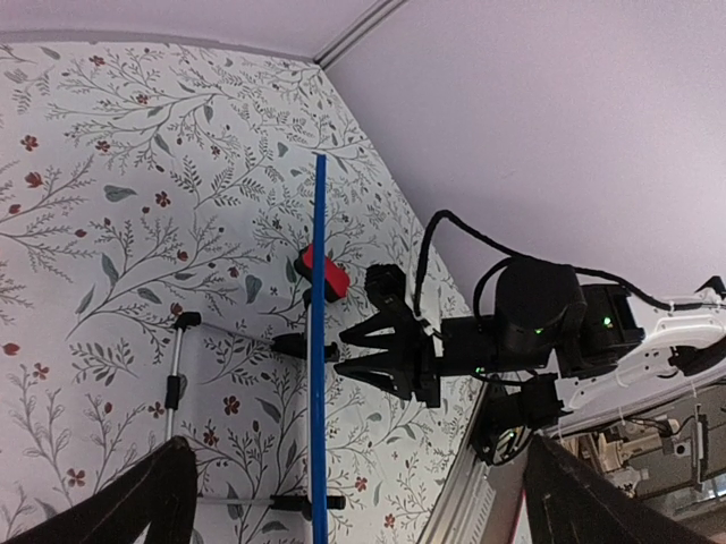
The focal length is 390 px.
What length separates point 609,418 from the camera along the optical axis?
0.709 meters

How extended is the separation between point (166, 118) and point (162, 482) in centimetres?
40.4

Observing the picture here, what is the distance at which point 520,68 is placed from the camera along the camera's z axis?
612mm

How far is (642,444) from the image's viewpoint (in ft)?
3.450

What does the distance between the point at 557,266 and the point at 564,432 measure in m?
0.715

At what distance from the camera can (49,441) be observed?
0.180 m

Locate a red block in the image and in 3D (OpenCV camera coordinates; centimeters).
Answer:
[338, 281], at (-2.4, 1.7, 45.1)

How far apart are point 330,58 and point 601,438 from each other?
1536mm

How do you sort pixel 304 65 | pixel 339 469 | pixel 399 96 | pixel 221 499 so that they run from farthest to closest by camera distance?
pixel 399 96 > pixel 304 65 > pixel 339 469 > pixel 221 499

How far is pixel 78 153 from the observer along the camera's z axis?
27.5 cm

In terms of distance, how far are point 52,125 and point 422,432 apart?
1.799 feet

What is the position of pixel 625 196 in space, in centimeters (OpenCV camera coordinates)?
(49.0, -13.0, 59.0)

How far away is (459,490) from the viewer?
0.479 metres

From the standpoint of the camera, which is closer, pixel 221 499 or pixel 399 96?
pixel 221 499

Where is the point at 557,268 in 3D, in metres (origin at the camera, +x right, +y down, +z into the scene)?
(0.156, 0.001, 0.277)

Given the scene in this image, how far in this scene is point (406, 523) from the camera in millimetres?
381

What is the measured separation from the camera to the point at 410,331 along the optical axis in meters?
0.347

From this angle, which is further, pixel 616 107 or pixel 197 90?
pixel 616 107
